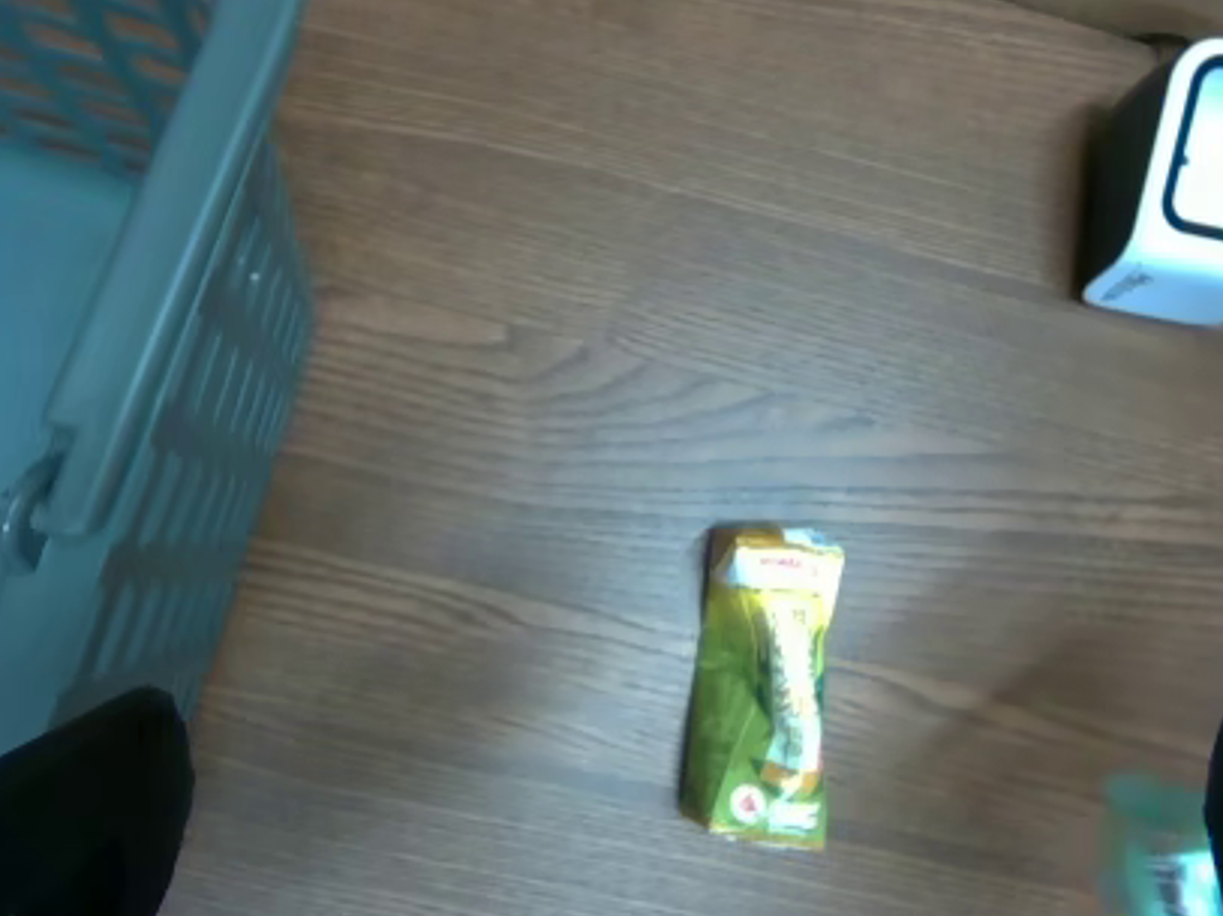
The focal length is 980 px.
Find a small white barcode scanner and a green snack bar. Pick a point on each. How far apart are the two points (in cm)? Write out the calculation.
Small white barcode scanner: at (1209, 145), depth ≈ 46.5 cm
Green snack bar: at (755, 731), depth ≈ 42.0 cm
Gap in the image plane ≈ 34.5 cm
Depth gap = 46.5 - 42.0 = 4.5 cm
Distance = sqrt(gap in the image plane^2 + depth gap^2) = sqrt(34.5^2 + 4.5^2) = 34.8 cm
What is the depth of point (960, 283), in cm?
51.4
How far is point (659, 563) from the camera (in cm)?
46.5
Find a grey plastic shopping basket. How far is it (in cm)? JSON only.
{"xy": [13, 307], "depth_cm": 42.3}
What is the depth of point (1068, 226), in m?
0.530
